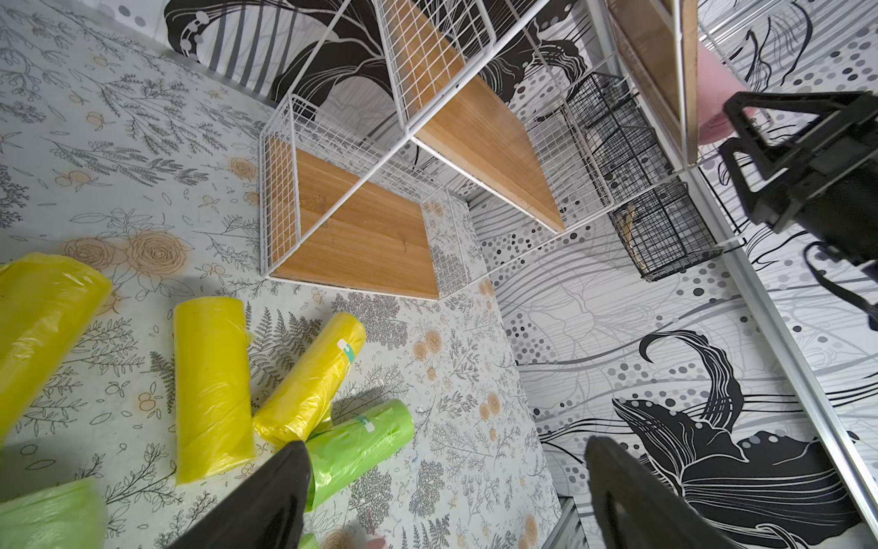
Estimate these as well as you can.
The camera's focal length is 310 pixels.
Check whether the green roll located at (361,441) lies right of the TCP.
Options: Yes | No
No
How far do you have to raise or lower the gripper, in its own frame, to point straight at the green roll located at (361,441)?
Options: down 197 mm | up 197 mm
down 197 mm
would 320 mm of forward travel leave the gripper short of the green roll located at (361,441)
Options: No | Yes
No
